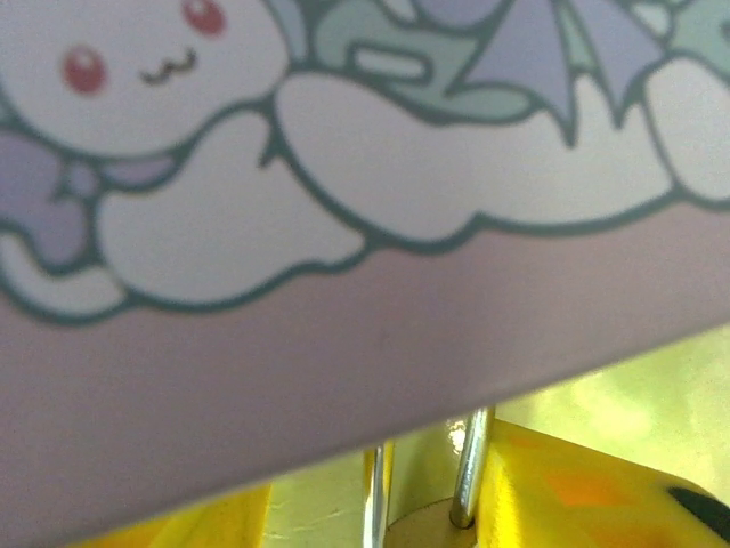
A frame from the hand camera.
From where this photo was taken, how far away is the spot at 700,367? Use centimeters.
12.5 cm.
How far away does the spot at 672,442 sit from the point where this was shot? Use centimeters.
12.2 cm.
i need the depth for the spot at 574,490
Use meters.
0.071 m.
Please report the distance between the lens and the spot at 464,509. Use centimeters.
8.7 cm.
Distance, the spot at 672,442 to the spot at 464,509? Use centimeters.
7.4 cm.
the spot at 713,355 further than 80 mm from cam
Yes.
